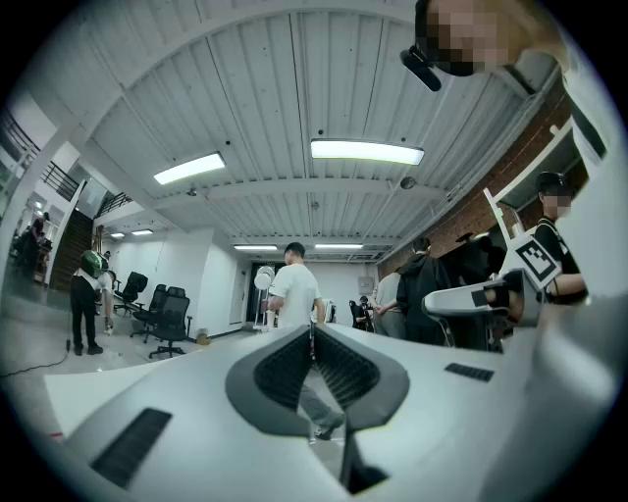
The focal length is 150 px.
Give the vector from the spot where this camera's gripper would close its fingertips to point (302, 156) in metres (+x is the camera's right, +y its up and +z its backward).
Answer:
(-0.172, 1.352, -1.712)

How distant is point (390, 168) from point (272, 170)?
177.9 centimetres

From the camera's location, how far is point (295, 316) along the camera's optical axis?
1.100 m

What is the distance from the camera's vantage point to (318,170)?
2052 mm

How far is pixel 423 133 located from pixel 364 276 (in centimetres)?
434.3

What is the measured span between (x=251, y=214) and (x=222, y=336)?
3510 millimetres

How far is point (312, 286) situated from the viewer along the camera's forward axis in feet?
4.109

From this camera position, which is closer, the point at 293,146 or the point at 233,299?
the point at 293,146

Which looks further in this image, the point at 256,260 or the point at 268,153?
the point at 256,260

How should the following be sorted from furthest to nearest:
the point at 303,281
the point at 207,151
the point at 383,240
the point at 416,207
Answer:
1. the point at 383,240
2. the point at 416,207
3. the point at 207,151
4. the point at 303,281

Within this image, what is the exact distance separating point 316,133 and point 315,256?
384.9cm

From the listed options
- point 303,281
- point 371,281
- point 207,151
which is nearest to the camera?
point 303,281

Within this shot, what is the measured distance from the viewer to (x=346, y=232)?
12.824 feet

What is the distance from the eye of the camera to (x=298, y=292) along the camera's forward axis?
3.785ft

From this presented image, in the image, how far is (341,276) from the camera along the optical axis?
16.178 ft

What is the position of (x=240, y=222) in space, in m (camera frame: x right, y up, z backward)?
(-1.770, 0.696, -3.305)

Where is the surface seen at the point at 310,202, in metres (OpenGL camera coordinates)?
(-0.079, 0.927, -2.737)

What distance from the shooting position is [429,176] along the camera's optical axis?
1982mm

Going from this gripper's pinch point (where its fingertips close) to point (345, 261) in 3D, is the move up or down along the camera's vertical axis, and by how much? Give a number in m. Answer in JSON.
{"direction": "down", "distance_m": 0.299}

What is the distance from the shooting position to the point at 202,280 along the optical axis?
9.699ft

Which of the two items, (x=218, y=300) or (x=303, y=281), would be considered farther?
(x=218, y=300)

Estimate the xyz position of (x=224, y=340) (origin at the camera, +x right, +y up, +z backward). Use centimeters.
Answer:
(-233.2, -232.2, -312.7)

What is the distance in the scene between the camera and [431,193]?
212.6 centimetres

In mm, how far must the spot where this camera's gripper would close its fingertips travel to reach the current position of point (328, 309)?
2462

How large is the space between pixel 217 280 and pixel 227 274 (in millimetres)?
488

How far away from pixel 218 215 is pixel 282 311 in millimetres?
2960

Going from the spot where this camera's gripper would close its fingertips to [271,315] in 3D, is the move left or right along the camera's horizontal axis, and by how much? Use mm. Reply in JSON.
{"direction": "left", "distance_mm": 596}
